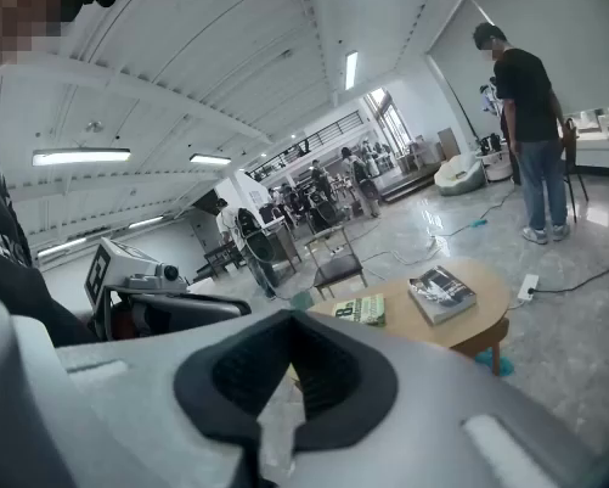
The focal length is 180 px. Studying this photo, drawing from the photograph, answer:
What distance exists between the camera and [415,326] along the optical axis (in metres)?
0.623

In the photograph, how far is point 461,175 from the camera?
7.895 ft

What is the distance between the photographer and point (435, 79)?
242.4 cm

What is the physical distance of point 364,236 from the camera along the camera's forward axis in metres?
3.058

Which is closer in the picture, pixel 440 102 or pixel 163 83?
pixel 163 83

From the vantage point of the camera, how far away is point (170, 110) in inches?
65.21

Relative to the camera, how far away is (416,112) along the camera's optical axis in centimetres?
363.0

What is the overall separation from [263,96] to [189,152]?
5.905 feet

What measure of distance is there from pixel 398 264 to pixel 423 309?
129.7 centimetres

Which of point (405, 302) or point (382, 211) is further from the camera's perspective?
point (382, 211)

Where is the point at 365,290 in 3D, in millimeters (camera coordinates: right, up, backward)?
(333, -257, -993)

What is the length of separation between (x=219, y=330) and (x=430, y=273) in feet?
3.045

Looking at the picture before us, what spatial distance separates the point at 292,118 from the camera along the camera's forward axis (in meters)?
3.833

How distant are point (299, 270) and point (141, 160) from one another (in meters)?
3.301

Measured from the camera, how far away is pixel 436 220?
2158mm

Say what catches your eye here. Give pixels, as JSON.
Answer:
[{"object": "table", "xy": [483, 312]}]

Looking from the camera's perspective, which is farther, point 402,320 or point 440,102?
point 440,102

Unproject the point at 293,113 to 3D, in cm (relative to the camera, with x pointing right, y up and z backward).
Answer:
(-22.2, 298.3, -360.9)
